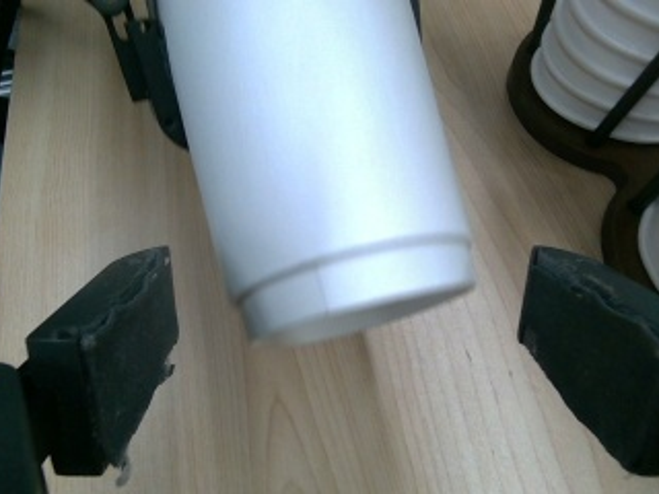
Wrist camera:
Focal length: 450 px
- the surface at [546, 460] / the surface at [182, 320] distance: 156 mm
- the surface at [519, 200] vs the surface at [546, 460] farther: the surface at [519, 200]
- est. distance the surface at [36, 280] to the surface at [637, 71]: 277 mm
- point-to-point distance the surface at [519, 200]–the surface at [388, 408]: 116 mm
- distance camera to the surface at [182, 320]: 196 mm
